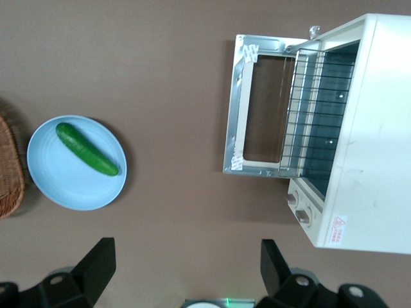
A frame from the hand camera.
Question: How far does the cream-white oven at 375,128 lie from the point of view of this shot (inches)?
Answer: 13.9in.

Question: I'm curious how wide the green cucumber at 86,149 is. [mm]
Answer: 42mm.

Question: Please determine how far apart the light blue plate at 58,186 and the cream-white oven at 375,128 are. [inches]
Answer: 26.0in.

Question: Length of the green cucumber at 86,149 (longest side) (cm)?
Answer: 16.0cm.

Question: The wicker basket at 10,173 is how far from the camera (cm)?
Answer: 58.5cm.

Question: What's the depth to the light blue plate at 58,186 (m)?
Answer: 0.593m.

